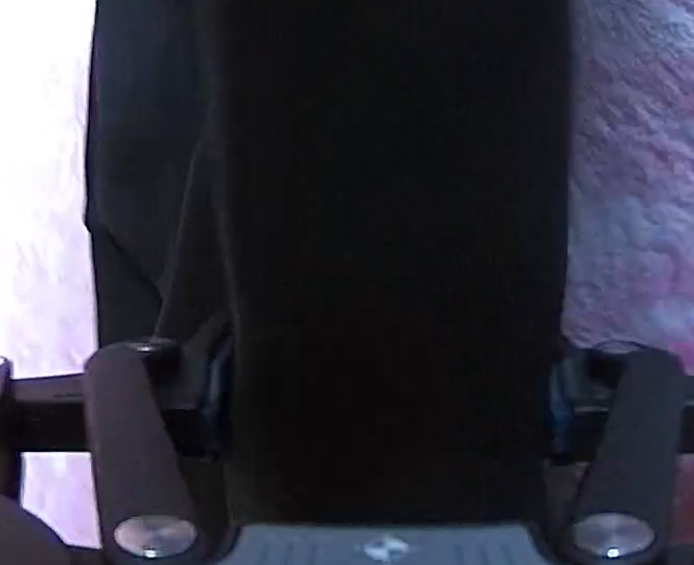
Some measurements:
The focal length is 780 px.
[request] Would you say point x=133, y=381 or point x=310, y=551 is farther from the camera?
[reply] Point x=133, y=381
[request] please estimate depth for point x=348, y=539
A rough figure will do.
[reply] Roughly 3 inches
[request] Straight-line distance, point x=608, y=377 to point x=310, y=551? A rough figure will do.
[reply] Roughly 2 inches
